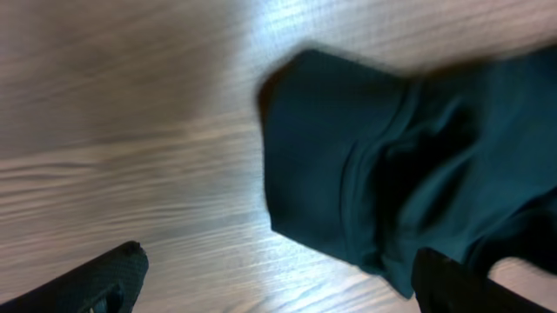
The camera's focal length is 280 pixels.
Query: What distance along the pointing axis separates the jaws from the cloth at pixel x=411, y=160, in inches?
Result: 3.4 inches
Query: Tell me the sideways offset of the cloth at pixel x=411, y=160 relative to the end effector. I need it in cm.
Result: 8.3 centimeters right
